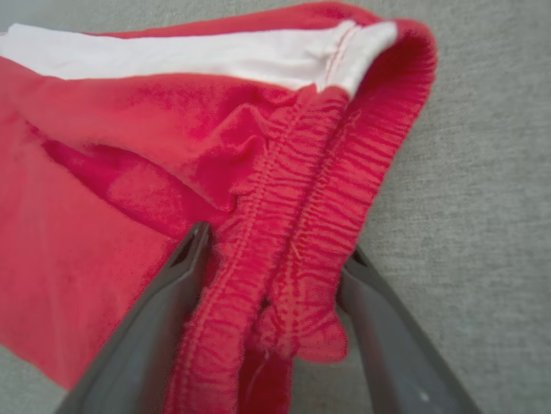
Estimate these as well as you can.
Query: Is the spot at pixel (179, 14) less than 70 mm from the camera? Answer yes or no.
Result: No
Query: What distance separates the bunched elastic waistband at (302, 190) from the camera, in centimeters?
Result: 8.6 cm from the camera.
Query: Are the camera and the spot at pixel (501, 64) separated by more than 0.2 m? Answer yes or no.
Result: No
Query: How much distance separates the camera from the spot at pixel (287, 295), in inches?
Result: 3.3 in or so.
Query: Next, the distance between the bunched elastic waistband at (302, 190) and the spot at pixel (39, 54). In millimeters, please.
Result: The distance is about 202 mm.
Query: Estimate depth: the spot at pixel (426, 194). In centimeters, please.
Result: Somewhere near 9.3 cm.
